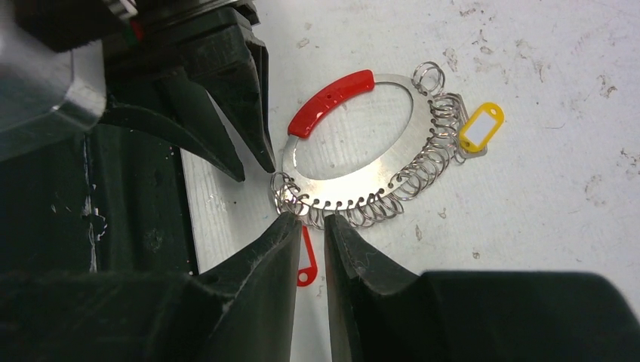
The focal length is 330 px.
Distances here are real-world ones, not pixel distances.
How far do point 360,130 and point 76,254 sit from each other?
218 millimetres

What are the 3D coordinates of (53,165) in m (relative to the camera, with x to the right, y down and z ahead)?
(-0.189, -0.011, 0.232)

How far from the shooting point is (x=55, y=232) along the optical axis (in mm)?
222

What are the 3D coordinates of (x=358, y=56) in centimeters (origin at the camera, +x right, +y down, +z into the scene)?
(3.3, -10.1, 26.5)

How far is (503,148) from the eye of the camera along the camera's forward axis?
253mm

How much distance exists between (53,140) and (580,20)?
381 mm

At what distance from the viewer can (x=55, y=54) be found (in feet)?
0.206

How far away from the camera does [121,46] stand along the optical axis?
108 millimetres

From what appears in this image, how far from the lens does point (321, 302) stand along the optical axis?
0.223 meters

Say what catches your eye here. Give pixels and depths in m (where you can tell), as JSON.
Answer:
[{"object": "yellow tag", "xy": [482, 126], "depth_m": 0.255}, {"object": "red tag", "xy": [305, 260]}]

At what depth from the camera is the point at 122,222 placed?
8.95 inches

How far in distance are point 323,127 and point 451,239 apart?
4.91 inches

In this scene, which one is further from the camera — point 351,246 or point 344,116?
point 344,116

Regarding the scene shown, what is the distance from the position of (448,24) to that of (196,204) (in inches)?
9.89

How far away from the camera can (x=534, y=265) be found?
0.235m

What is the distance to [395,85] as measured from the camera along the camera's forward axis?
261 millimetres

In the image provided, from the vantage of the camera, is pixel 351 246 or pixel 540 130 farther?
pixel 540 130

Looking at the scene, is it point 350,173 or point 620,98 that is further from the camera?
point 620,98
